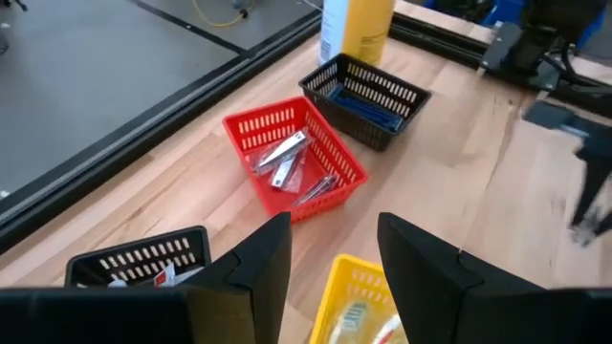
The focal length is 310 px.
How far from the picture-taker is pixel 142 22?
7.317ft

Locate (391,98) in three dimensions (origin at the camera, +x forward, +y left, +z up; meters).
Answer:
(0.464, -0.125, 0.114)

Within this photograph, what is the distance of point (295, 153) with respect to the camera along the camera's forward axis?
0.386 m

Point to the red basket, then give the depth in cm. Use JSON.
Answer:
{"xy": [292, 162], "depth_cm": 38.7}

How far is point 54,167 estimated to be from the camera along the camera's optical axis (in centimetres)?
139.5

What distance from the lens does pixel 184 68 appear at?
1.924 metres

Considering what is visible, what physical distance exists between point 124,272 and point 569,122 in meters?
0.423

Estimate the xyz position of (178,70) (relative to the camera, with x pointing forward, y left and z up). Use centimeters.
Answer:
(190.6, 80.6, 64.9)

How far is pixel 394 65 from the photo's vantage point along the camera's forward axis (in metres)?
0.559

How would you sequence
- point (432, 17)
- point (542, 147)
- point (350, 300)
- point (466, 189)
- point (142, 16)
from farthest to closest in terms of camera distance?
point (142, 16) > point (432, 17) > point (542, 147) > point (466, 189) > point (350, 300)

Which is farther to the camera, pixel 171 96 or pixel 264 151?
pixel 171 96

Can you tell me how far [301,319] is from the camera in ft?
0.935

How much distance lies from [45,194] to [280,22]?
7.731ft

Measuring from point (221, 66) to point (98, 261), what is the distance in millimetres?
1902

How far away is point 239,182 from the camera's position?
37.6cm

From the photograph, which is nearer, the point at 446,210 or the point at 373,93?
the point at 446,210

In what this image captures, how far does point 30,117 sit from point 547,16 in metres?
2.113

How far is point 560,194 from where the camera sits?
399 mm
